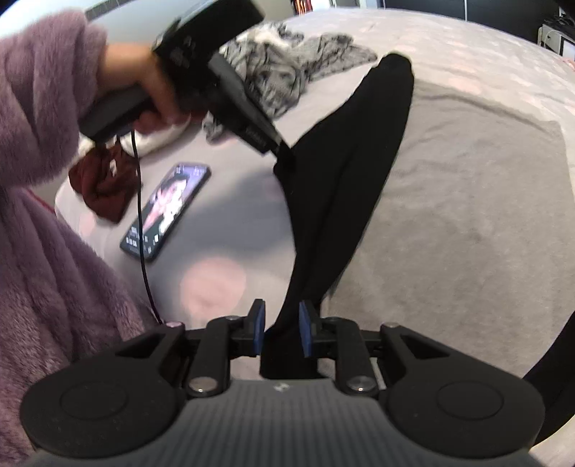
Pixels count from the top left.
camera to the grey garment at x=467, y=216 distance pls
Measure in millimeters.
226 millimeters.

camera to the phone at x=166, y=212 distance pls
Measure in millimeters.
334 millimeters.

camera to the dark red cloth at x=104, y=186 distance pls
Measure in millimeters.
369 millimeters.

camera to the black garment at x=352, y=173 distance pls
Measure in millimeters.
286 millimeters.

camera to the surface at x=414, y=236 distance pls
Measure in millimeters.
231 millimeters.

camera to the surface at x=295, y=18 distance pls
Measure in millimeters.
1083 millimeters.

